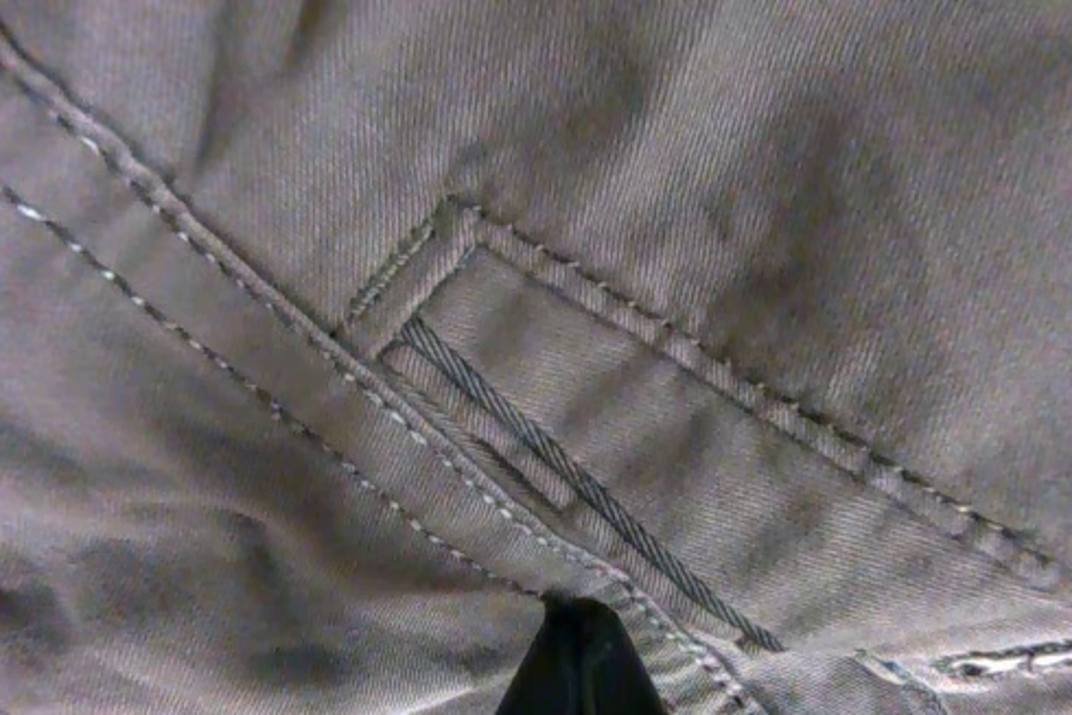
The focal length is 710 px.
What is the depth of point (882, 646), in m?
0.089
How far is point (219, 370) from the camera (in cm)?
8.2
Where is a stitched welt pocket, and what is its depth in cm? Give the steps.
Location: (613, 427)
Edges: (380, 277), (943, 651)
Size in the image = √((943 - 380)² + (651 - 277)²) = 676 px
True size ≈ 8.2 cm
Distance = focal length · true size / size in the image = 710 · 8.2 / 676 = 8.6 cm
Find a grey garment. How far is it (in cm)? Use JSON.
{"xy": [832, 254], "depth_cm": 7.3}
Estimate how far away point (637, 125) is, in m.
0.071
